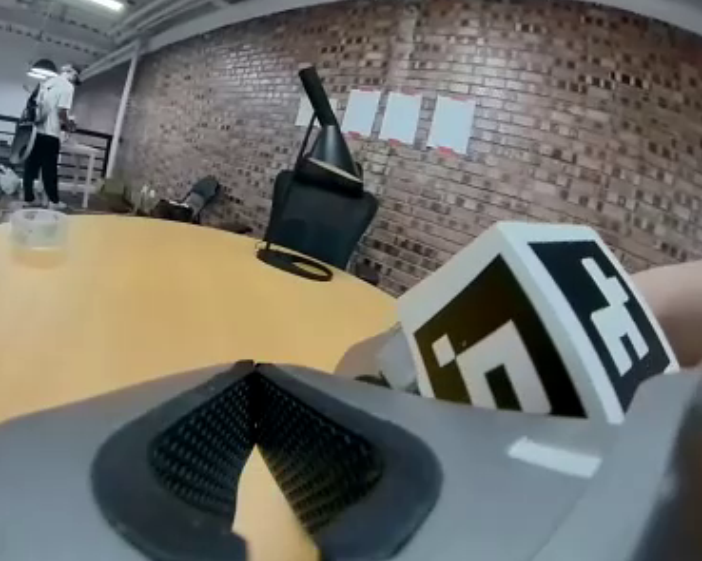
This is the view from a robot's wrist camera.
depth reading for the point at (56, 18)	5.2ft.
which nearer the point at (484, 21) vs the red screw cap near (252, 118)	Can't see any red screw cap.
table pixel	(25, 314)
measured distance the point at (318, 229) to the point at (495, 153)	3.3ft.
